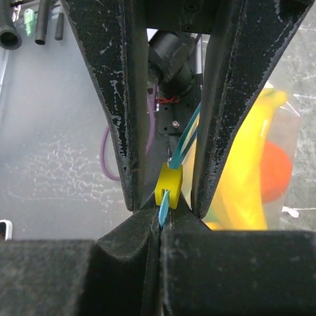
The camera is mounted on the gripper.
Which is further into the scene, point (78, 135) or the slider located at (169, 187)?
That's point (78, 135).

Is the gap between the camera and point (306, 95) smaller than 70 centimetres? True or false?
true

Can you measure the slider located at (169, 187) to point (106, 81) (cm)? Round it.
Roughly 5 centimetres in a straight line.

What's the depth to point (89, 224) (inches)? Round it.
Point (89, 224) sits about 20 inches away.

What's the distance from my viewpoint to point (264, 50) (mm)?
Estimated at 73 millimetres.

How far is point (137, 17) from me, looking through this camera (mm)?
Approximately 80 millimetres.

